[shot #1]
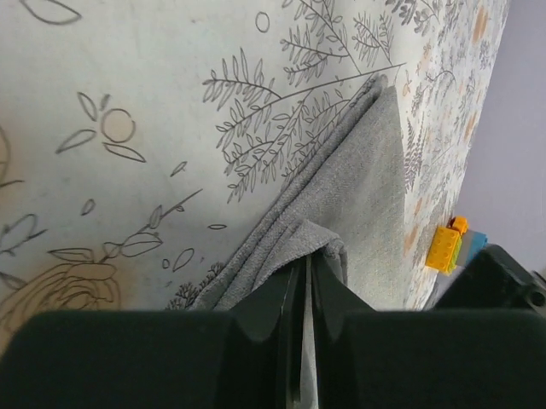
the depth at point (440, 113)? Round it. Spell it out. Thirty-four centimetres
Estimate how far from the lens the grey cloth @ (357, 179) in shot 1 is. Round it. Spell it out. Nineteen centimetres
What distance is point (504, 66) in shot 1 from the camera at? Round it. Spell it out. Sixty-one centimetres
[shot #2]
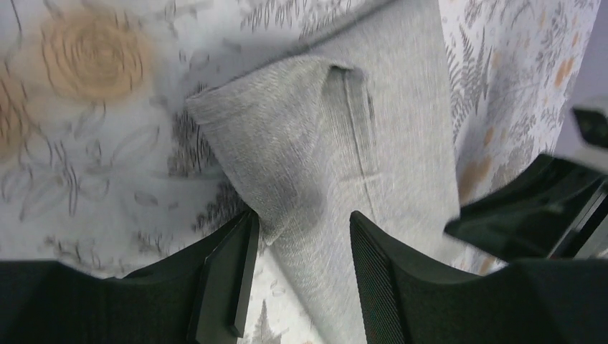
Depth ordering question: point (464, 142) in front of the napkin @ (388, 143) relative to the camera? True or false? False
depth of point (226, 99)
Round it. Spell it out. Twelve centimetres
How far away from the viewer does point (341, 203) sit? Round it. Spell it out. Nineteen centimetres
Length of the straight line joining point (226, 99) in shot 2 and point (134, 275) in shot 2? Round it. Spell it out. Seven centimetres
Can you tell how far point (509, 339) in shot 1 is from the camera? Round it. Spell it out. Three centimetres
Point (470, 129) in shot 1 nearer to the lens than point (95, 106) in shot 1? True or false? False
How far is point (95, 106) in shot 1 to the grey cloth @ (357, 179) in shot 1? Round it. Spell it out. Thirteen centimetres
